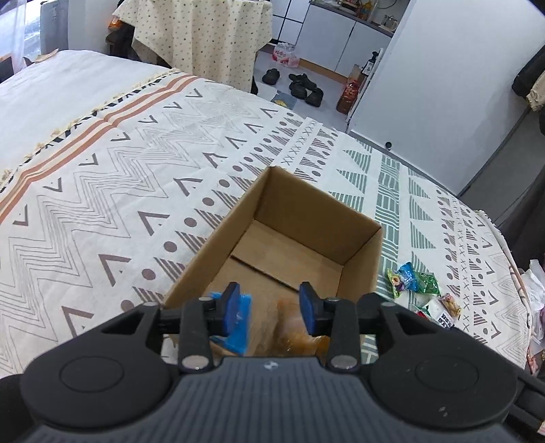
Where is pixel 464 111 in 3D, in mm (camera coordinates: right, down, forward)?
(1158, -685, 1058)

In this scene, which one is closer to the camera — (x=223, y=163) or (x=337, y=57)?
(x=223, y=163)

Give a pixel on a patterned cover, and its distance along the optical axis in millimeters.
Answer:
(136, 170), 358 millimeters

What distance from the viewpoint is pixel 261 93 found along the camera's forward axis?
1612mm

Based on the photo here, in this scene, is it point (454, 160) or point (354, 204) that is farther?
point (454, 160)

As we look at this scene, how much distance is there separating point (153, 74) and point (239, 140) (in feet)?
1.29

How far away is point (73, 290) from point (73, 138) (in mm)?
333

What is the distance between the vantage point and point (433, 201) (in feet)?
1.73

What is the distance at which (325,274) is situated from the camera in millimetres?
321

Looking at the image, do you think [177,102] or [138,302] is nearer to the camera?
[138,302]

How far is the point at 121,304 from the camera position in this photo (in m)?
0.24

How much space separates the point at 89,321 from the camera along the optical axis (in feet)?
0.70

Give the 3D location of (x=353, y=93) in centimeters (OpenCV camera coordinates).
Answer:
(60.9, -97.6, 160.0)

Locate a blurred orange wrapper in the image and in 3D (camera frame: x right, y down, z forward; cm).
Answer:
(293, 327), at (2.4, 10.5, 24.9)

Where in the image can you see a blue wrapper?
[238,324]

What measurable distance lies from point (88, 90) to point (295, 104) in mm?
1427

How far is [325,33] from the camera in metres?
1.95

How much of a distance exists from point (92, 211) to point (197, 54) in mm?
666

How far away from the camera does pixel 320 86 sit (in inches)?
79.04

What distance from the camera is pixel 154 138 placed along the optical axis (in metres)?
0.42
